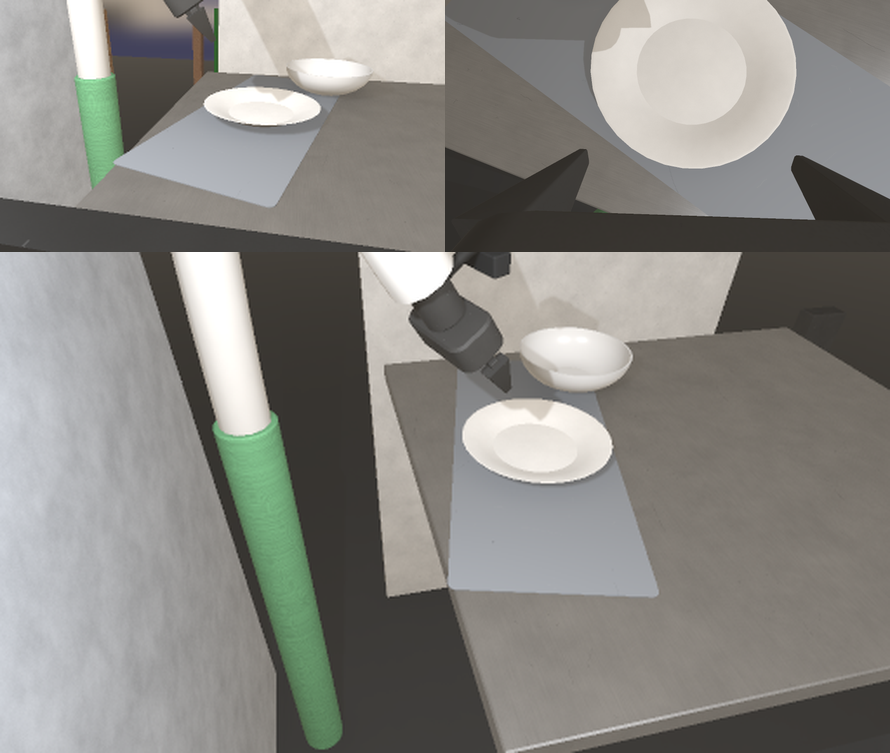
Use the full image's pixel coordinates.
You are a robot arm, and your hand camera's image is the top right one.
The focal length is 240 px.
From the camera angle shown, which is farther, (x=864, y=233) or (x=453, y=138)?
(x=453, y=138)

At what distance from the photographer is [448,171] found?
1.122m

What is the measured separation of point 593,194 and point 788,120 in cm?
22.0

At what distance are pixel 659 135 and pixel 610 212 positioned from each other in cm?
9.5

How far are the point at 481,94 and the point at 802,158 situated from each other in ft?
1.016

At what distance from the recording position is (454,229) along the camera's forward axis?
1.093 m

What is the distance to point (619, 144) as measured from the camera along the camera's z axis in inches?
9.93

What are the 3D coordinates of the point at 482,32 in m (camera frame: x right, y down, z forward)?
(-0.208, -0.105, 0.267)

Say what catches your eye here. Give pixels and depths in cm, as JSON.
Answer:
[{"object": "plate", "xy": [693, 77], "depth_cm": 25.5}]

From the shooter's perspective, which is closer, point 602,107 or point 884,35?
point 602,107

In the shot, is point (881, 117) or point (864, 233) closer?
point (864, 233)

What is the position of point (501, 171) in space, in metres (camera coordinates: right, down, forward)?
(-0.779, 0.214, 1.119)

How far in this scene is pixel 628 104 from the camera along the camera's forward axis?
246 mm

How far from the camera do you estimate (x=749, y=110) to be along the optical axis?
0.245m

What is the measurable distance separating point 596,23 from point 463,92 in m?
0.165

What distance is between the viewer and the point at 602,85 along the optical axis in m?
0.241

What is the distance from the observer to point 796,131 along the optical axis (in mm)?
252

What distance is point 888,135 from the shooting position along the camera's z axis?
0.251 m
